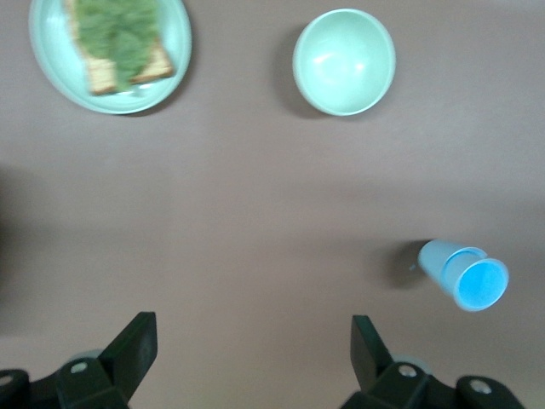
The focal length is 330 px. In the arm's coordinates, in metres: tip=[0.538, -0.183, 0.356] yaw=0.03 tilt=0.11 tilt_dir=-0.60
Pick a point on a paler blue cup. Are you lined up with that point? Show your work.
Paler blue cup: at (473, 279)
Going straight down, the gripper lands at: (247, 213)
Error right in the picture ~ 0.327 m
Error up in the picture ~ -0.097 m
Picture right, in the arm's axes = (cos(yaw), sin(yaw)) = (cos(0.03), sin(0.03)) = (1.000, 0.030)
Picture up, in the arm's axes = (-sin(yaw), cos(yaw)) = (-0.030, 1.000)
Move = error right * picture right + error up * picture up = 0.327 * (1.000, 0.030) + (-0.097) * (-0.030, 1.000) = (0.330, -0.087) m
Goal = tip + move = (0.538, -0.183) + (0.330, -0.087) = (0.868, -0.270) m
Length of the move = sqrt(0.330**2 + (-0.087)**2) = 0.341 m
Lined up (within 0.02 m)? 0.341 >= 0.02, so no
